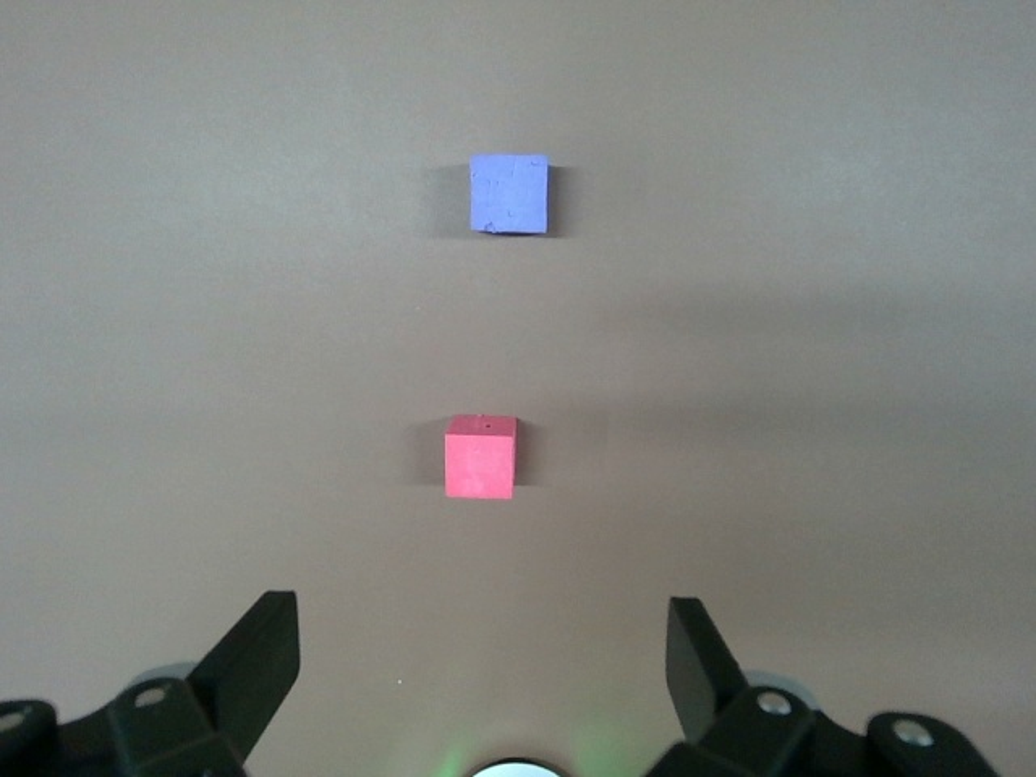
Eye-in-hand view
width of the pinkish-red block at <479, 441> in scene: 60 millimetres.
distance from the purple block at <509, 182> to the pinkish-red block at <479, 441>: 216 millimetres.
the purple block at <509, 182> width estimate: 59 millimetres.
